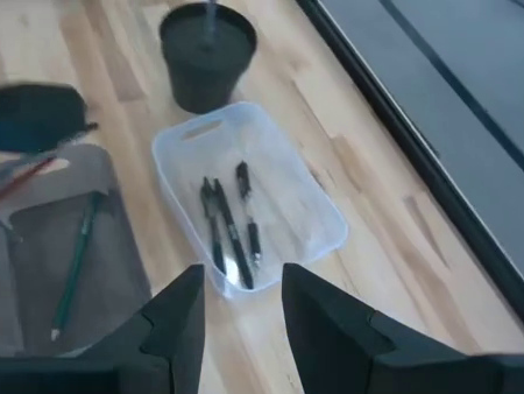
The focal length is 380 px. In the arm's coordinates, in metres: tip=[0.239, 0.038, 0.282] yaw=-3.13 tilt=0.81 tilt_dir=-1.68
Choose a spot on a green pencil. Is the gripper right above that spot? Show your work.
Green pencil: at (76, 266)
Where the gripper would land: (181, 356)
Error right in the picture ≈ -0.115 m
Error up in the picture ≈ 0.088 m
Picture right, in the arm's axes = (cos(yaw), sin(yaw)) = (cos(-3.13), sin(-3.13)) = (-1.000, -0.012)
Picture up, in the arm's axes = (-sin(yaw), cos(yaw)) = (0.012, -1.000)
Move = error right × picture right + error up × picture up = -0.115 × (-1.000, -0.012) + 0.088 × (0.012, -1.000) = (0.116, -0.087) m
New position = tip + move = (0.239, 0.038) + (0.116, -0.087) = (0.355, -0.049) m
Length of the move = √(0.116² + (-0.087)²) = 0.145 m
Lined up (within 0.02 m)? 0.145 ≥ 0.02, so no
